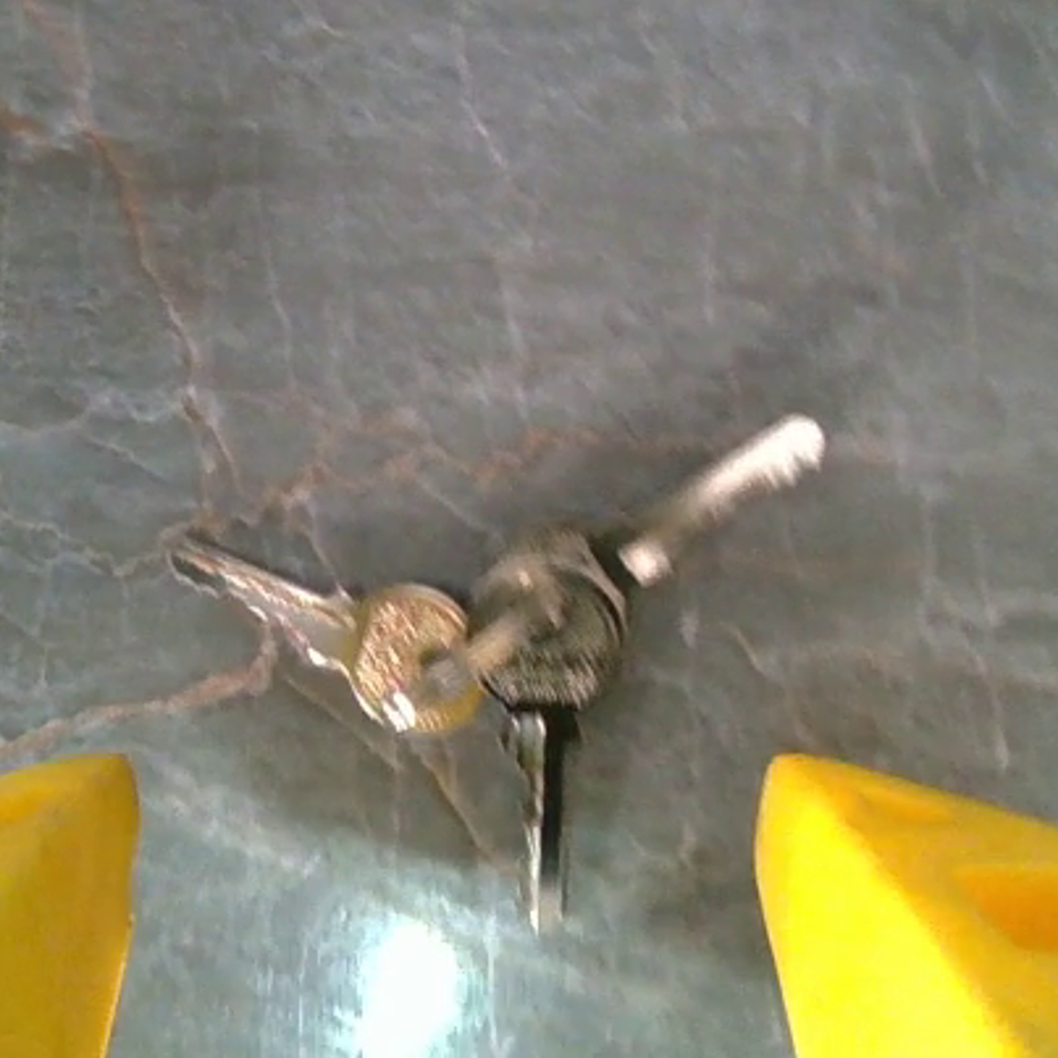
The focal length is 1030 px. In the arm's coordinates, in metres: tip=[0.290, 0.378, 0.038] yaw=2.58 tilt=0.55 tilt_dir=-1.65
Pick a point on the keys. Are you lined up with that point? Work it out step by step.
Keys: pixel (563, 618)
Going straight down, the gripper lands at: (494, 750)
Offset right in the picture ≈ 0.008 m
Offset up in the picture ≈ 0.015 m
Picture right, in the arm's axes = (cos(yaw), sin(yaw)) = (cos(2.58), sin(2.58)) = (-0.846, 0.533)
Picture up, in the arm's axes = (-sin(yaw), cos(yaw)) = (-0.533, -0.846)
Move = offset right * picture right + offset up * picture up = 0.008 * (-0.846, 0.533) + 0.015 * (-0.533, -0.846) = (-0.015, -0.008) m
Target = tip + move = (0.290, 0.378) + (-0.015, -0.008) = (0.275, 0.370) m
Length of the move = sqrt((-0.015)^2 + (-0.008)^2) = 0.017 m
Lined up (within 0.02 m)? 0.017 < 0.02, so yes
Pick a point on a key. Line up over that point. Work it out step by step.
Key: pixel (739, 476)
Going straight down, the gripper lands at: (494, 750)
Offset right in the picture ≈ 0.025 m
Offset up in the picture ≈ 0.029 m
Picture right, in the arm's axes = (cos(yaw), sin(yaw)) = (cos(2.58), sin(2.58)) = (-0.846, 0.533)
Picture up, in the arm's axes = (-sin(yaw), cos(yaw)) = (-0.533, -0.846)
Move = offset right * picture right + offset up * picture up = 0.025 * (-0.846, 0.533) + 0.029 * (-0.533, -0.846) = (-0.037, -0.011) m
Target = tip + move = (0.290, 0.378) + (-0.037, -0.011) = (0.253, 0.367) m
Length of the move = sqrt((-0.037)^2 + (-0.011)^2) = 0.039 m
Already lined up (within 0.02 m)? 0.039 >= 0.02, so no
